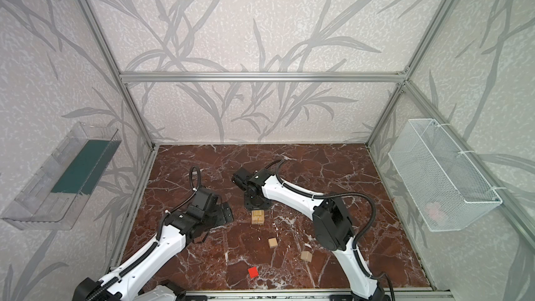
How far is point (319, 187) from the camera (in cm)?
107.2
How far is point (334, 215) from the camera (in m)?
0.599
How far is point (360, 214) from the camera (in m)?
0.978
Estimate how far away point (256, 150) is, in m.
1.216
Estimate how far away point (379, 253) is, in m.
0.871
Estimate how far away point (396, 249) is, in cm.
88.6
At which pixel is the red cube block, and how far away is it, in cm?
(253, 272), 81.9 cm
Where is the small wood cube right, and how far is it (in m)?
(306, 255), 0.850 m
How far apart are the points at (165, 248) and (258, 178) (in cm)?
32.0
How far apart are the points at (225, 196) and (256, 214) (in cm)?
19.2
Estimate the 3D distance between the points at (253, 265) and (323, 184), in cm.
49.2
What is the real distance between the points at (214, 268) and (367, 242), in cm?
59.6
